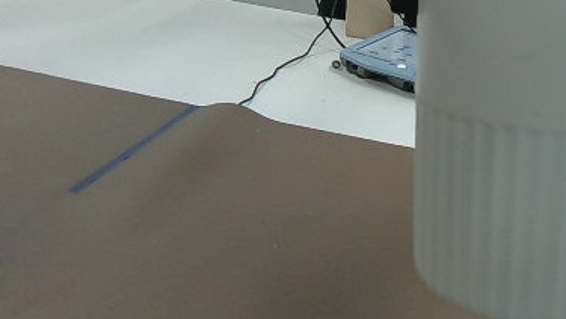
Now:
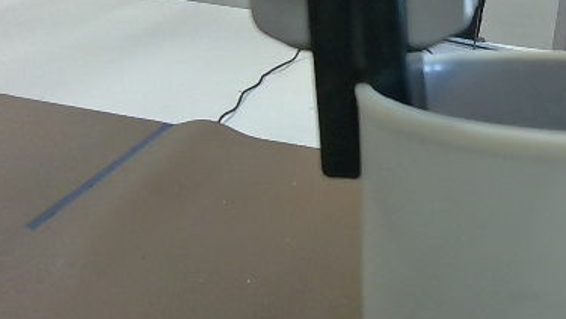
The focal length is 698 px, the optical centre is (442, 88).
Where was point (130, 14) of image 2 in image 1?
[150, 5]
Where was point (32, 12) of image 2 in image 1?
[54, 1]
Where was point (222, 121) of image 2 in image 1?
[243, 106]
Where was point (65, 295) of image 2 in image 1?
[109, 251]
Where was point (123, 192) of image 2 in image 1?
[156, 164]
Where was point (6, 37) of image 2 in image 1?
[30, 22]
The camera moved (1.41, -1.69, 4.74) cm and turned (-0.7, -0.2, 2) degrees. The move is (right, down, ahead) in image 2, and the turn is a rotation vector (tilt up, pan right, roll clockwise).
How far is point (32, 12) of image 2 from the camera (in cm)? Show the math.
Match in image 1: (54, 1)
Lens distortion: small
With the camera's turn undone = (54, 1) rotated by (0.7, 0.2, -2) degrees = (54, 6)
Parallax in x = 54 - 32 = 22 px
Pixels from centre = 54 - 442 = -388 px
Depth = (focal length * move right - pixels from centre * move ahead) / parallax = (698 * 1.41 - (-388) * 4.74) / 22 = (984.18 - (-1839.12)) / 22 = 2823.3 / 22 = 128.3 cm
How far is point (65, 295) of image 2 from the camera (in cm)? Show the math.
Match in image 1: (109, 251)
Lens distortion: small
With the camera's turn undone = (109, 251) rotated by (0.7, 0.2, -2) degrees = (119, 253)
Parallax in x = 119 - 65 = 54 px
Pixels from centre = 119 - 442 = -323 px
Depth = (focal length * move right - pixels from centre * move ahead) / parallax = (698 * 1.41 - (-323) * 4.74) / 54 = (984.18 - (-1531.02)) / 54 = 2515.2 / 54 = 46.6 cm
